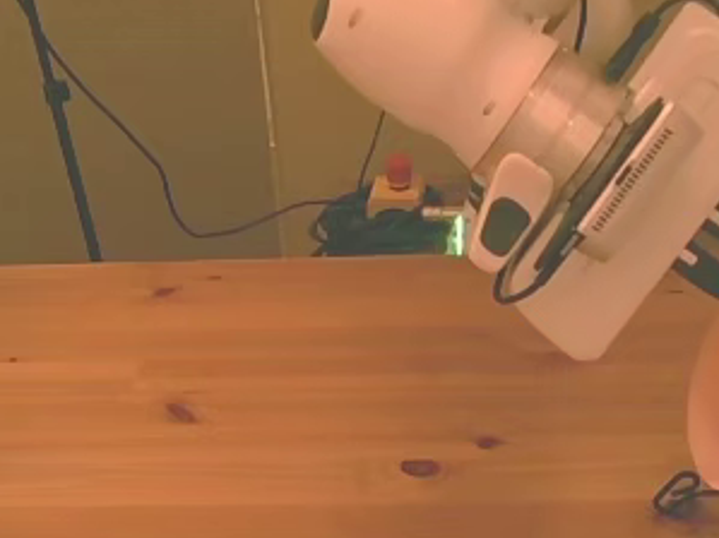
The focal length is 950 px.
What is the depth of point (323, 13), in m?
0.529
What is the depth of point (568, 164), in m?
0.515
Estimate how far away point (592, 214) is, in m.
0.545
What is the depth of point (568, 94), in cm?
51.0
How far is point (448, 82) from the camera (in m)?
0.512
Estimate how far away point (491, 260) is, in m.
0.540
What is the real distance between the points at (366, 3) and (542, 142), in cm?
12.0
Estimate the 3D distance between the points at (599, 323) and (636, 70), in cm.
14.5
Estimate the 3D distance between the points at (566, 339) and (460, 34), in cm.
18.3
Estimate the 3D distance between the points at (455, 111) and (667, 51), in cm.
12.1
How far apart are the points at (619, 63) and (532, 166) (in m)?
0.082
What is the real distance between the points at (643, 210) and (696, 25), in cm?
10.6
